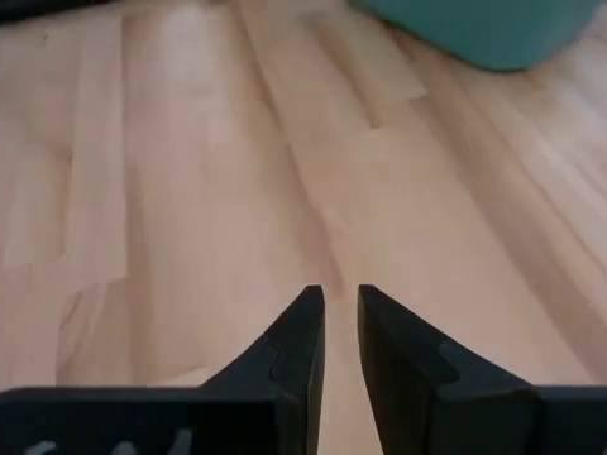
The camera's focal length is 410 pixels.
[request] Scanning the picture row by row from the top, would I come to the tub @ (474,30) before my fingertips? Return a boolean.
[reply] true
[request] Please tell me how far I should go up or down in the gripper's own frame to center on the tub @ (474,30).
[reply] up 3.7 in
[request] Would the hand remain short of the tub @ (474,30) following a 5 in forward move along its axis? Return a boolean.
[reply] true
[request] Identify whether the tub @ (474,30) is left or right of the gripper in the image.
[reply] right
